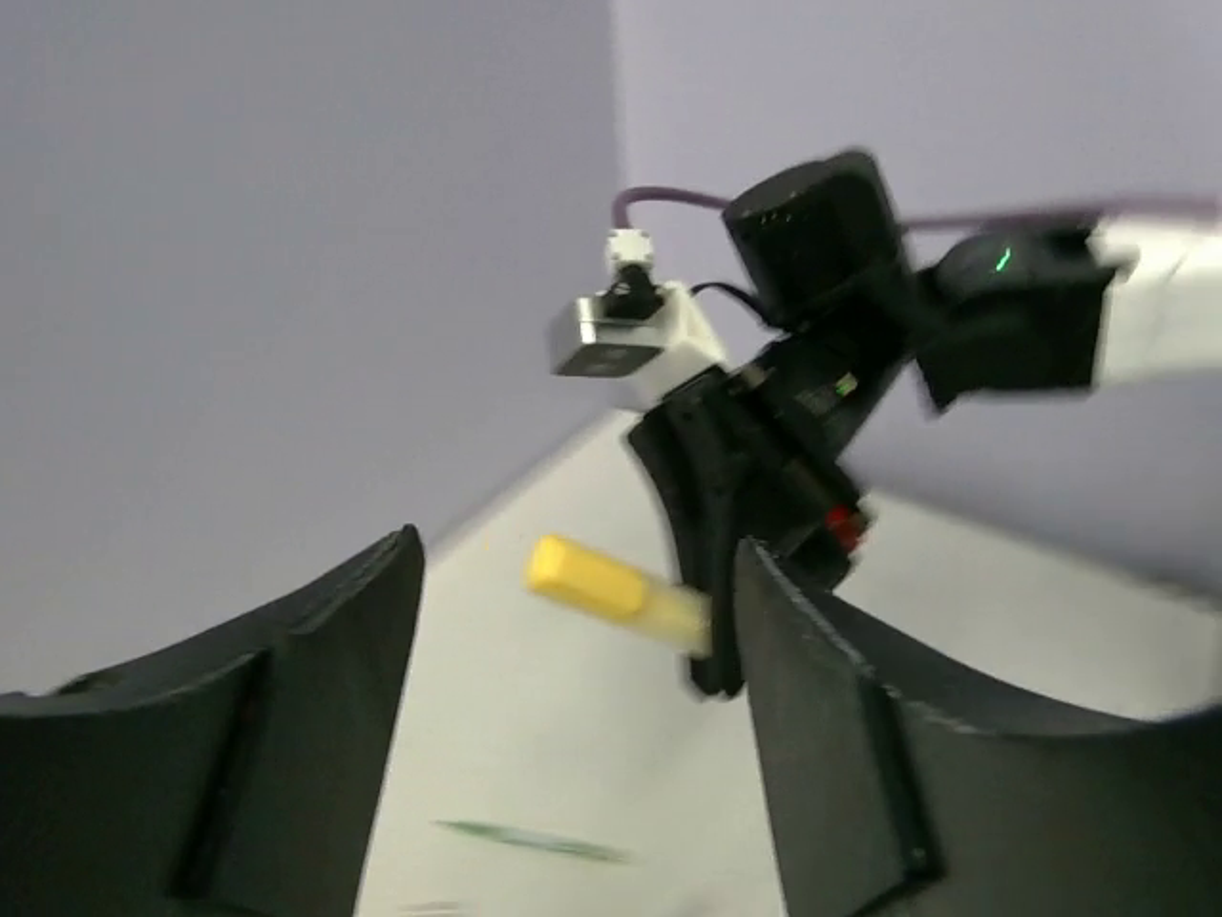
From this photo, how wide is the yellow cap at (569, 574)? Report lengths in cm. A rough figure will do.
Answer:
2 cm
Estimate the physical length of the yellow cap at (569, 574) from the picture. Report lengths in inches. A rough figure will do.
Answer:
2 in
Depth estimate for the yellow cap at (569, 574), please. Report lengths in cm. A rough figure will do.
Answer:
27 cm
